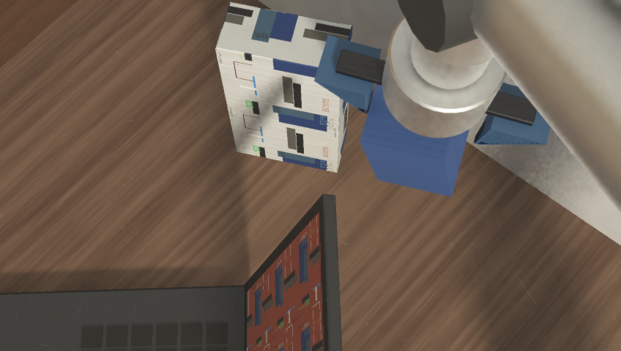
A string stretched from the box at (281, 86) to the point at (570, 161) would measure 224 mm.
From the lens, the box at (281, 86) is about 657 mm away.
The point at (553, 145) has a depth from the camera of 697 mm.
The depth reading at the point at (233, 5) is 640 mm.
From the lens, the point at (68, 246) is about 755 mm away.
